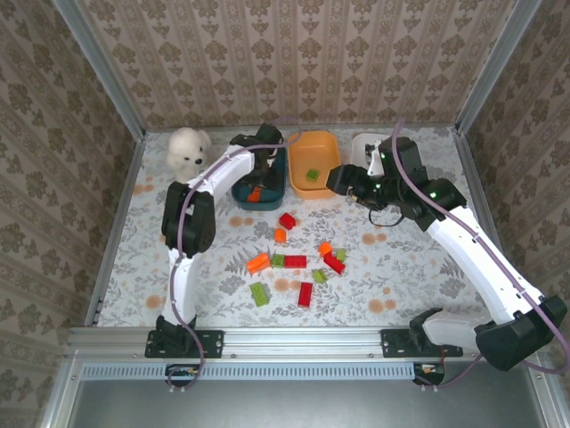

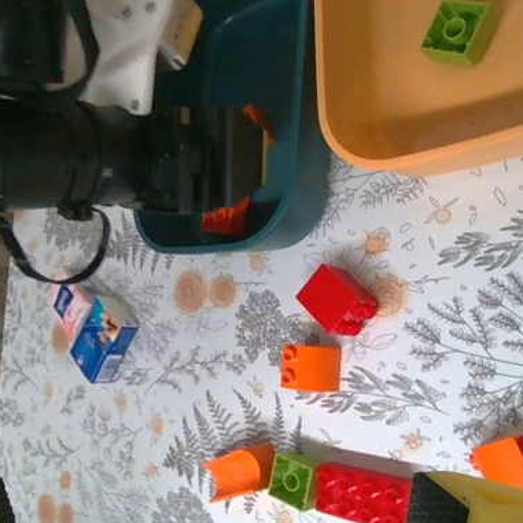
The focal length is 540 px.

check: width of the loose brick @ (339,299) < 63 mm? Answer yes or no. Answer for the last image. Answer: Yes.
